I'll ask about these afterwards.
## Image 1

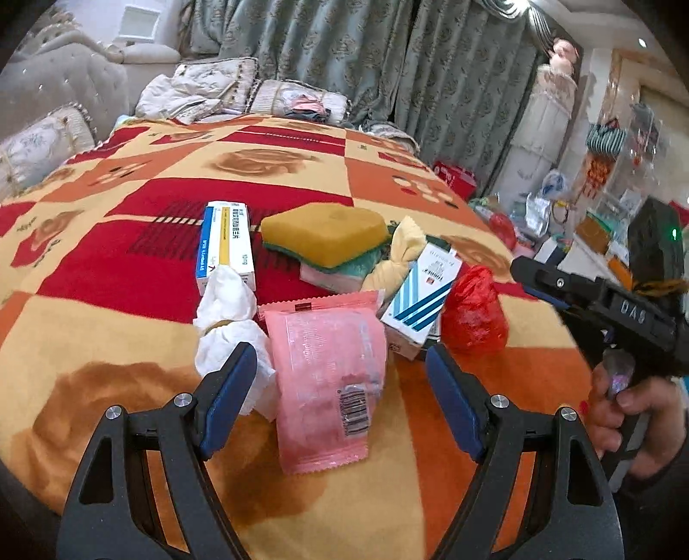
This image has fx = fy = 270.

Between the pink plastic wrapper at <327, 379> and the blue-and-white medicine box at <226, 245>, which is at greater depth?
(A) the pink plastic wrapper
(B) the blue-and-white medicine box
(B)
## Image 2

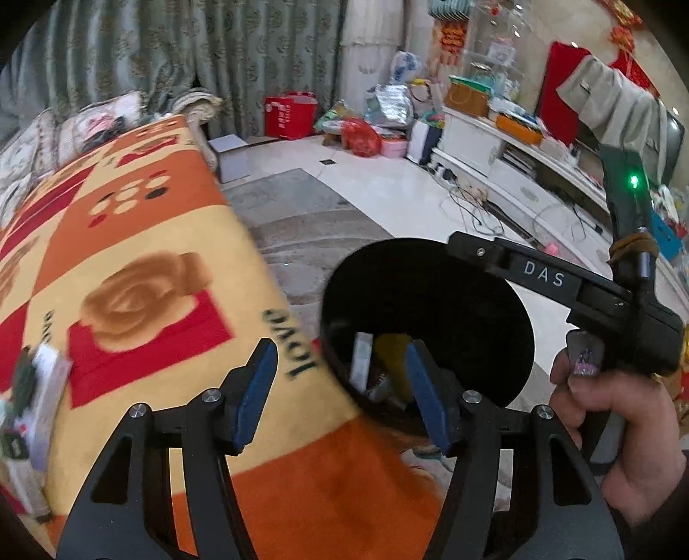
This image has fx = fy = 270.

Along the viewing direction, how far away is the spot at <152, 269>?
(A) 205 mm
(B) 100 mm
(A)
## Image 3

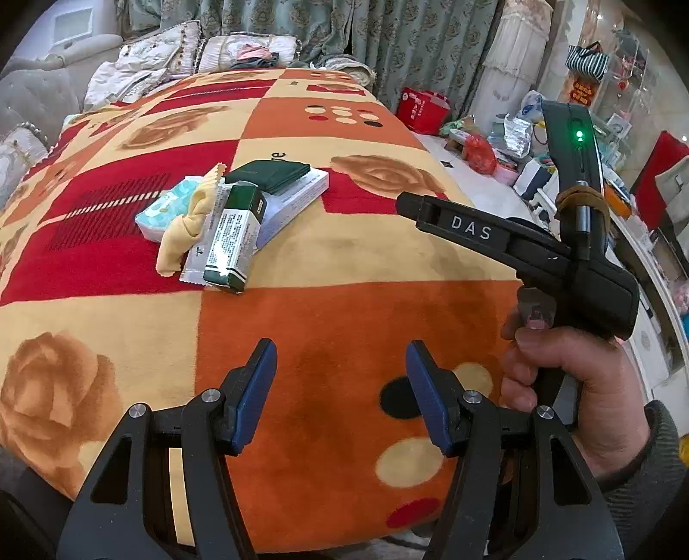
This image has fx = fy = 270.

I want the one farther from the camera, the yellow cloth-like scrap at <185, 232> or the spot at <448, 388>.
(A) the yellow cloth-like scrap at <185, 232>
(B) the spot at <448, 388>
(A)
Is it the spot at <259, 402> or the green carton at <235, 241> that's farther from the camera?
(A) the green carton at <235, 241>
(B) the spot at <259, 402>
(A)
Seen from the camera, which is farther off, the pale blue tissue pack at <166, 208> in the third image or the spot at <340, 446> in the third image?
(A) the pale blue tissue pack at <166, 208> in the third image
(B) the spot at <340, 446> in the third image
(A)
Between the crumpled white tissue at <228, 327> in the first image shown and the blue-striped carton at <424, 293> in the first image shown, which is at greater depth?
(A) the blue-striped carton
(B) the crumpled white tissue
(A)
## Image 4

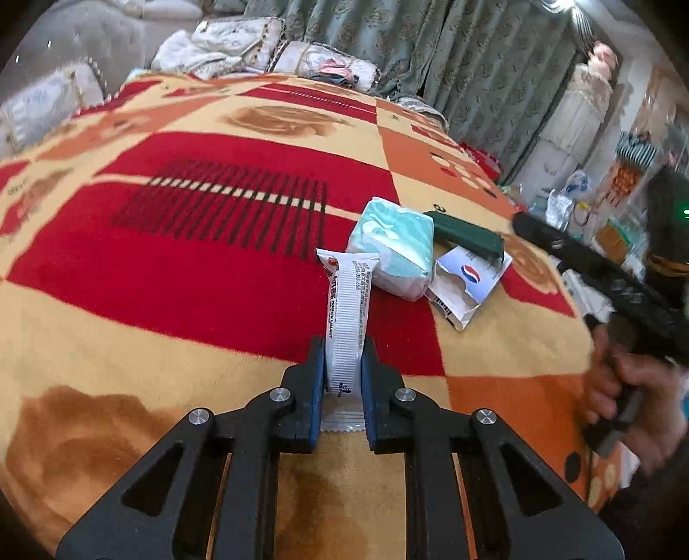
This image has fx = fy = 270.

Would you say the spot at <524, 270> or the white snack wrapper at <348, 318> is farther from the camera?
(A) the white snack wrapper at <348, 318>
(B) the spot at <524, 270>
(B)
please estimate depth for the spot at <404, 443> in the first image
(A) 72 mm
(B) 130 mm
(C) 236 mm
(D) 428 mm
(B)
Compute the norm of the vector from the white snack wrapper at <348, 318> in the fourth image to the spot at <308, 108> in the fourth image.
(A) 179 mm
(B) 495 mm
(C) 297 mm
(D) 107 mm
(B)
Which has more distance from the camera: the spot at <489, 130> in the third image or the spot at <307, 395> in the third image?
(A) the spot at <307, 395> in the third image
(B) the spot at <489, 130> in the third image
(B)
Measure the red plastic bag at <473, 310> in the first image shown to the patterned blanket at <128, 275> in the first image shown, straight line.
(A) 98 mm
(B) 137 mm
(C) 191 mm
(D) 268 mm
(D)
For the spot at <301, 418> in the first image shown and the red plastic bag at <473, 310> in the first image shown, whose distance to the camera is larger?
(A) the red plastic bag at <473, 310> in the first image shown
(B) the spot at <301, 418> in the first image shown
(A)
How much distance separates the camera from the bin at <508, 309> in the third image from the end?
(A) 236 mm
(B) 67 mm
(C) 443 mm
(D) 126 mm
(A)
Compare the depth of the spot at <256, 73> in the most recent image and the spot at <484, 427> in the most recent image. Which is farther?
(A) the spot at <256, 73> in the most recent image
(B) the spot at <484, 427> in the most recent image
(A)
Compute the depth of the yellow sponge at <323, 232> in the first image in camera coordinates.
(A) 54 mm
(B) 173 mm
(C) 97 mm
(B)
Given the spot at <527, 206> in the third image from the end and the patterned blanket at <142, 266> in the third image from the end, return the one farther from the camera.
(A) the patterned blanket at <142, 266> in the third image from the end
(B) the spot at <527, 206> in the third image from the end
(B)
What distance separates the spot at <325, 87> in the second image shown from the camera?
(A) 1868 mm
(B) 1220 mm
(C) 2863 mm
(A)
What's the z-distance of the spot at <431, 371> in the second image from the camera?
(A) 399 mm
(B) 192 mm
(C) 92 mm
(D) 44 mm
(C)
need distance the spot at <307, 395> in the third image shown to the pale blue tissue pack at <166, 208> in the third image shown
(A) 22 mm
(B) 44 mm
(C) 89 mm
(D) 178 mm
(D)
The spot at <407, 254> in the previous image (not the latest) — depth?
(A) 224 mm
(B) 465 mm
(A)
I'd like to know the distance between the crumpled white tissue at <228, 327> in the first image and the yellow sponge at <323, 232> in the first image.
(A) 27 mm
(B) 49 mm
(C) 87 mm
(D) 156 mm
(C)
